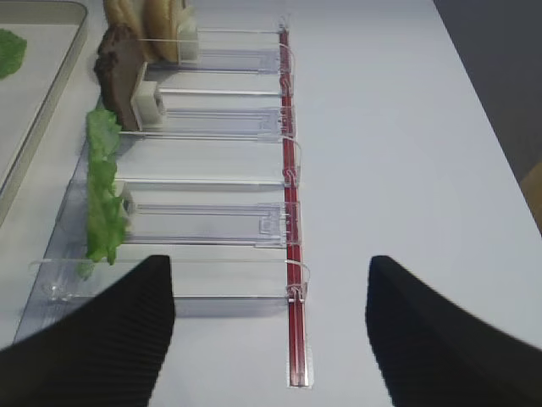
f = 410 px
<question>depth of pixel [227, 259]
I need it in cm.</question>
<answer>I'd say 31.6 cm.</answer>
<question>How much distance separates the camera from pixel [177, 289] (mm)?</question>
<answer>I'd say 301 mm.</answer>
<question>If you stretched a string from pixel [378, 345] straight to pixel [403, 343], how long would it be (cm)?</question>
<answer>I'd say 1.9 cm.</answer>
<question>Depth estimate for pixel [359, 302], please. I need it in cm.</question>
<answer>30.1 cm from the camera.</answer>
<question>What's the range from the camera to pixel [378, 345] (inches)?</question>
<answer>Estimated at 4.3 in.</answer>
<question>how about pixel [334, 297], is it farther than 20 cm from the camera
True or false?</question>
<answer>True</answer>
